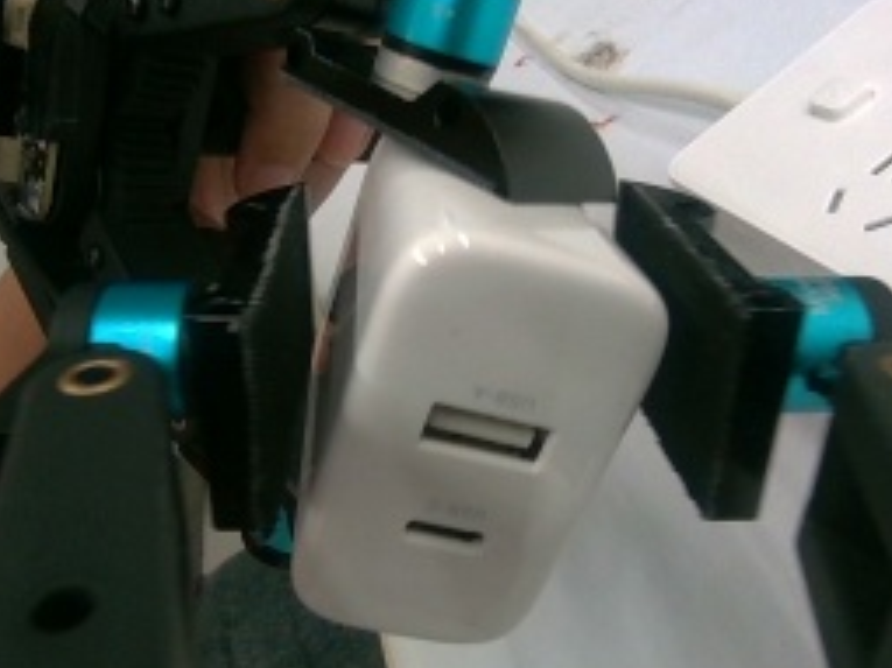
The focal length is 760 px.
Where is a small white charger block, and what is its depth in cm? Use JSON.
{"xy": [491, 337], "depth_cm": 8.1}
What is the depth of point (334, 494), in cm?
8.9
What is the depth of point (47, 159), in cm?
13.8
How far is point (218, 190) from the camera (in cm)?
16.4
